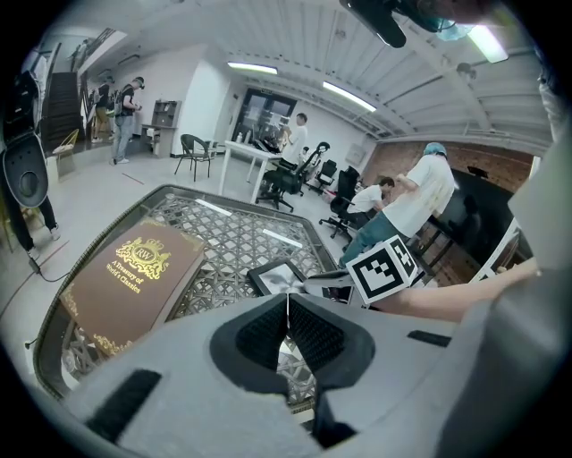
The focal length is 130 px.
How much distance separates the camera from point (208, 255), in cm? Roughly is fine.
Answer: 28
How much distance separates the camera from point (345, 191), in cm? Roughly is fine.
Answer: 212
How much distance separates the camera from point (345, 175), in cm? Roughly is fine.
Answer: 207
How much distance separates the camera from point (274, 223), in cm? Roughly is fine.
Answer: 49
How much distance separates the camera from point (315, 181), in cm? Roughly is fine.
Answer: 458
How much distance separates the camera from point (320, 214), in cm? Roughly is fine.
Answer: 282
